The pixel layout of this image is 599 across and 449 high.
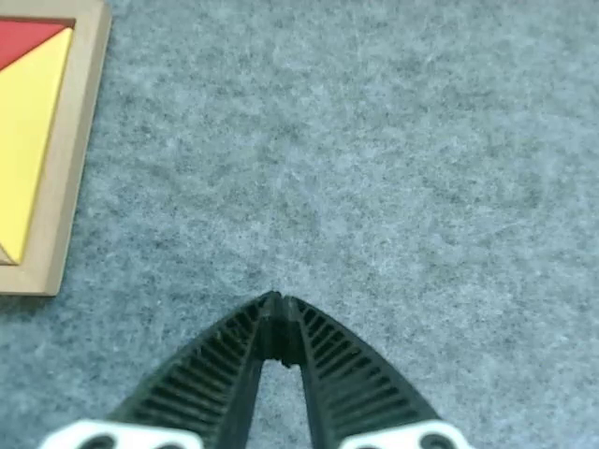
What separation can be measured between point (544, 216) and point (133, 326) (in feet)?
0.50

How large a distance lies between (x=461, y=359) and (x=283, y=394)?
6.1cm

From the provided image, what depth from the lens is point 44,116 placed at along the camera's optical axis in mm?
154

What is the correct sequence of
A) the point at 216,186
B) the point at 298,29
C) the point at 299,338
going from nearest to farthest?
the point at 299,338 → the point at 216,186 → the point at 298,29

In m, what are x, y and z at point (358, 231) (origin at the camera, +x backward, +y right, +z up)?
(-0.154, 0.018, -0.002)

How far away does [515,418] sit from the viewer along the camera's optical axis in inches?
5.40

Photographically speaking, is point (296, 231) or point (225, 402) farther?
point (296, 231)

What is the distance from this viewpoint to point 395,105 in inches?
6.70

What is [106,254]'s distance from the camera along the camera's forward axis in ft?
0.49

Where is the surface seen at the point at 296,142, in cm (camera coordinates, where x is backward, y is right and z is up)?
(-16.4, -0.6, 3.2)

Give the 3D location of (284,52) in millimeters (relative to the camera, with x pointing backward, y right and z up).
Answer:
(-176, -11, 71)

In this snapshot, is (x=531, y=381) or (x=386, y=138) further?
(x=386, y=138)

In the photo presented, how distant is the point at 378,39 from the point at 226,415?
157mm

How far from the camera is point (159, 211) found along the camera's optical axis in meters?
0.15

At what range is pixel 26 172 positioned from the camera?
14.7cm

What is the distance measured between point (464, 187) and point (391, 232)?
0.03 m

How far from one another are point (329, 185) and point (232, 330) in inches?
2.82

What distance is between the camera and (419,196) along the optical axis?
0.16m

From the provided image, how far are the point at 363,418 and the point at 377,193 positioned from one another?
93 millimetres

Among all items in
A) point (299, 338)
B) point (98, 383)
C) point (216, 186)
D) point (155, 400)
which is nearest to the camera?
point (155, 400)

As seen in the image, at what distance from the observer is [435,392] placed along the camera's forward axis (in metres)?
0.14

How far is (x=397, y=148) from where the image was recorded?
165 mm

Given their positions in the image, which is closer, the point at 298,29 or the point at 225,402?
the point at 225,402
